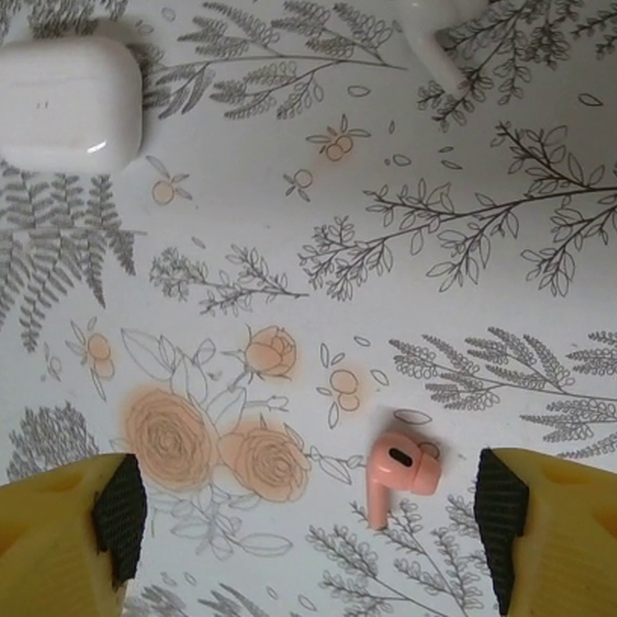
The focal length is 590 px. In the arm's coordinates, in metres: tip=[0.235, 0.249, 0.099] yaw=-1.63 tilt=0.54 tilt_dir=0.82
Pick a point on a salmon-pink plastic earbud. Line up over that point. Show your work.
Salmon-pink plastic earbud: pixel (398, 477)
Where the gripper would land: (431, 345)
Gap right in the image ≈ -0.007 m
Gap up in the image ≈ -0.035 m
Image right, in the arm's axes = (cos(yaw), sin(yaw)) = (cos(-1.63), sin(-1.63)) = (-0.059, -0.998)
Image up, in the arm's axes = (-sin(yaw), cos(yaw)) = (0.998, -0.059)
Move = gap right × image right + gap up × image up = -0.007 × (-0.059, -0.998) + (-0.035) × (0.998, -0.059) = (-0.035, 0.009) m
Target = tip + move = (0.235, 0.249) + (-0.035, 0.009) = (0.200, 0.258) m
Length of the move = √((-0.035)² + 0.009²) = 0.036 m
Lined up already (within 0.02 m)? 0.036 ≥ 0.02, so no
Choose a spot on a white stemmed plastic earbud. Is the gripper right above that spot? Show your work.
White stemmed plastic earbud: pixel (439, 20)
Where the gripper would land: (431, 345)
Gap right in the image ≈ 0.004 m
Gap up in the image ≈ 0.088 m
Image right, in the arm's axes = (cos(yaw), sin(yaw)) = (cos(-1.63), sin(-1.63)) = (-0.059, -0.998)
Image up, in the arm's axes = (-sin(yaw), cos(yaw)) = (0.998, -0.059)
Move = gap right × image right + gap up × image up = 0.004 × (-0.059, -0.998) + 0.088 × (0.998, -0.059) = (0.088, -0.009) m
Target = tip + move = (0.235, 0.249) + (0.088, -0.009) = (0.323, 0.240) m
Length of the move = √(0.088² + (-0.009)²) = 0.088 m
Lined up (within 0.02 m)? 0.088 ≥ 0.02, so no
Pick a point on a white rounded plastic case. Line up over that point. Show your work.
White rounded plastic case: pixel (65, 103)
Where the gripper would land: (431, 345)
Gap right in the image ≈ -0.112 m
Gap up in the image ≈ 0.075 m
Image right, in the arm's axes = (cos(yaw), sin(yaw)) = (cos(-1.63), sin(-1.63)) = (-0.059, -0.998)
Image up, in the arm's axes = (-sin(yaw), cos(yaw)) = (0.998, -0.059)
Move = gap right × image right + gap up × image up = -0.112 × (-0.059, -0.998) + 0.075 × (0.998, -0.059) = (0.081, 0.107) m
Target = tip + move = (0.235, 0.249) + (0.081, 0.107) = (0.316, 0.356) m
Length of the move = √(0.081² + 0.107²) = 0.134 m
Lined up already (within 0.02 m)? 0.134 ≥ 0.02, so no
